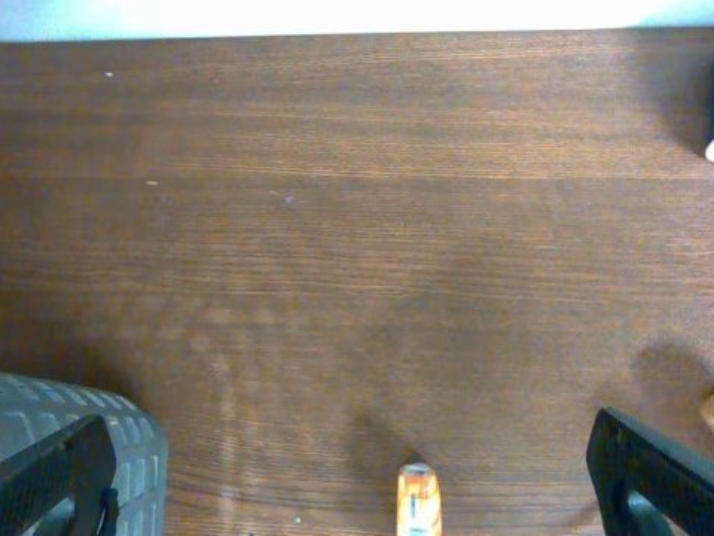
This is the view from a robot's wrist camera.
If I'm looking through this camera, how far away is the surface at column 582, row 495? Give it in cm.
Around 34.8 cm.
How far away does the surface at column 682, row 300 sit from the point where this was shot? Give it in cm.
Around 37.6 cm.
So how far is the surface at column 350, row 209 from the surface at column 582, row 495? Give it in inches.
Around 11.1 in.
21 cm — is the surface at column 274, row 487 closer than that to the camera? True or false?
False.
